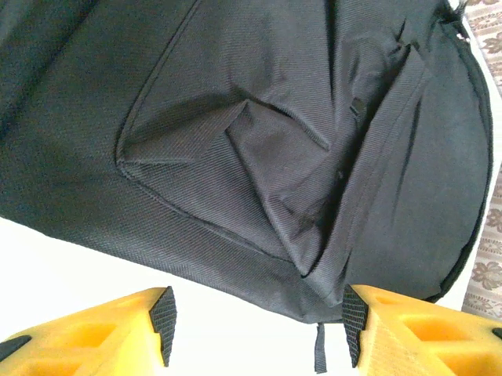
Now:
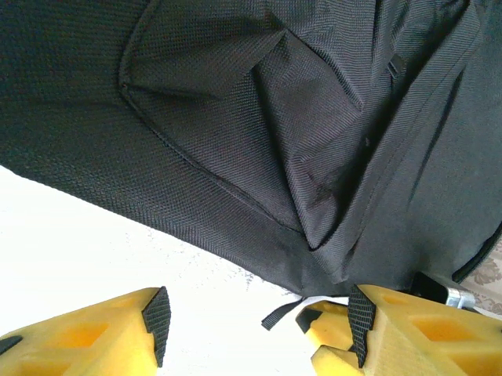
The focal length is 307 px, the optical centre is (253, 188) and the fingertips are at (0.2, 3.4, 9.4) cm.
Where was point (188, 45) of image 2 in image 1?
[169, 124]
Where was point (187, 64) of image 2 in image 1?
[169, 139]
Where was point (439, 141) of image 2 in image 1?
[410, 163]
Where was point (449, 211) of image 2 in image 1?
[428, 227]
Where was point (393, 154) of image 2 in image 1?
[366, 182]
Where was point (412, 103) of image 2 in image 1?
[375, 136]
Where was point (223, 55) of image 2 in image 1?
[195, 128]
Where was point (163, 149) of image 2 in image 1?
[155, 205]
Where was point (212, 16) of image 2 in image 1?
[187, 99]
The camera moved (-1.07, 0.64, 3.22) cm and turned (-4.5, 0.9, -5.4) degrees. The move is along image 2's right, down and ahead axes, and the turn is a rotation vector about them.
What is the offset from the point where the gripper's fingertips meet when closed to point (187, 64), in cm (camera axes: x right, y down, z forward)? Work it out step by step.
Same point in image 1: (169, 139)
Lens distortion: small
With the camera's turn undone = (169, 139) rotated by (4.5, -0.9, 5.4) degrees = (169, 106)
Disparity in y = 106 - 64 = 42 px
Pixels from centre = 106 - 188 = -82 px
Depth = (focal length * move down - pixels from centre * move ahead) / disparity = (307 * 0.64 - (-82) * 3.22) / 42 = (196.48 - (-264.04)) / 42 = 460.52 / 42 = 11.0 cm
Right of the camera = (x - centre x) * depth / focal length = (187 - 253) * 11.0 / 307 = -2.4 cm
Down from the camera = (y - centre y) * depth / focal length = (64 - 188) * 11.0 / 307 = -4.4 cm
From the fingertips = (right, down, depth) - fingertips = (-2.4, -4.4, 11.0) - (0.2, 3.4, 9.4) = (-2.6, -7.8, 1.6) cm
Is that point where the fingertips would close? no
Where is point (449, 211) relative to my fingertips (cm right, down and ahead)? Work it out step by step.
Same point in image 1: (428, 227)
Lens distortion: small
With the camera's turn undone = (428, 227) rotated by (4.5, -0.9, 5.4) degrees = (417, 218)
Disparity in x = 417 - 449 = -32 px
Pixels from centre = 417 - 253 = 164 px
Depth = (focal length * move right - pixels from centre * move ahead) / disparity = (307 * (-1.07) - 164 * 3.22) / (-32) = (-328.49 - 528.08) / (-32) = -856.57 / (-32) = 26.8 cm
Right of the camera ≈ 17.4 cm
Down from the camera ≈ 2.0 cm
From the fingertips = (right, down, depth) - fingertips = (17.4, 2.0, 26.8) - (0.2, 3.4, 9.4) = (17.2, -1.4, 17.4) cm
Is that point where the fingertips would close? no
